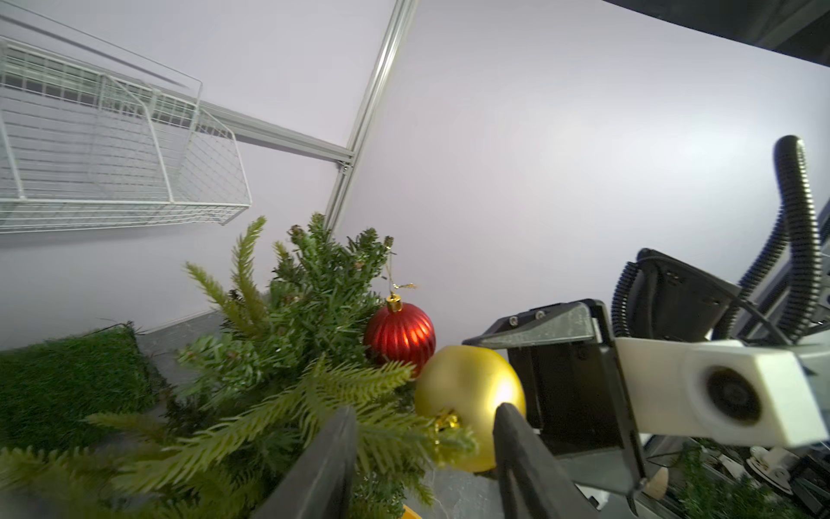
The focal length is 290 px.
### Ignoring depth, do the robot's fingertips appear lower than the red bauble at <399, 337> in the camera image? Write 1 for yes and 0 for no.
1.

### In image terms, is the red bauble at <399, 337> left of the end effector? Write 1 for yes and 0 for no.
1

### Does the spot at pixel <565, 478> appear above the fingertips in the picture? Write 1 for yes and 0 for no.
0.

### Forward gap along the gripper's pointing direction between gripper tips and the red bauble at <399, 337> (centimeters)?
Roughly 9.8 cm.

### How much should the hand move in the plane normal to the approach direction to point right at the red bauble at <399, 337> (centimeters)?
Left: 1.4 cm; down: 5.4 cm.

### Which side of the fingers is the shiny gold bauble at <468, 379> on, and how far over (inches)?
Right: 0.8 in.

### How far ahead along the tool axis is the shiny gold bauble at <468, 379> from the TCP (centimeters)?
Roughly 2.6 cm.

